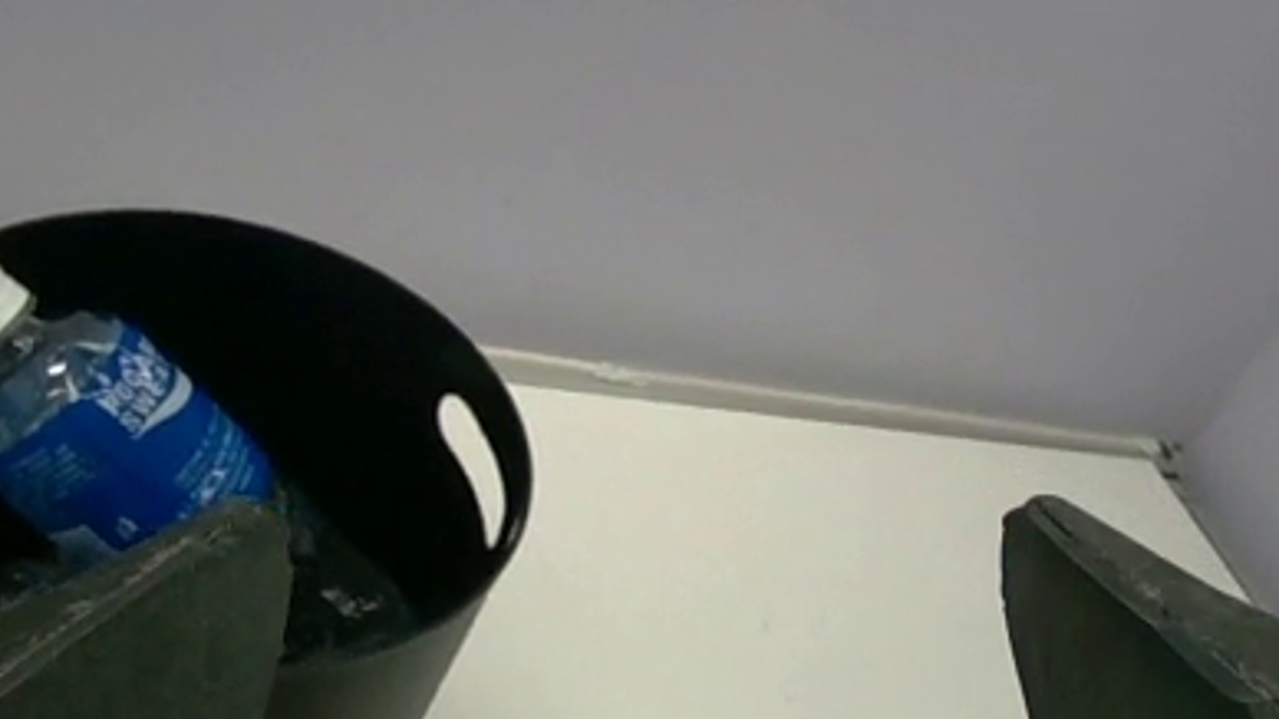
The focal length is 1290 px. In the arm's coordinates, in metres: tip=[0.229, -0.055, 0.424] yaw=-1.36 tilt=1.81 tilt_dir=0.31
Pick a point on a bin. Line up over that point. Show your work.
Bin: pixel (324, 354)
Spot straight below the gripper: below the picture
Offset right in the picture ≈ -0.053 m
Offset up in the picture ≈ 0.272 m
Picture right, in the arm's axes = (cos(yaw), sin(yaw)) = (cos(-1.36), sin(-1.36)) = (0.209, -0.978)
Picture up, in the arm's axes = (-sin(yaw), cos(yaw)) = (0.978, 0.209)
Move = offset right · picture right + offset up · picture up = -0.053 · (0.209, -0.978) + 0.272 · (0.978, 0.209) = (0.255, 0.109) m
New position = tip + move = (0.229, -0.055) + (0.255, 0.109) = (0.484, 0.054) m
Length of the move = √(0.255² + 0.109²) = 0.277 m
Lined up already (within 0.02 m)? 0.277 ≥ 0.02, so no
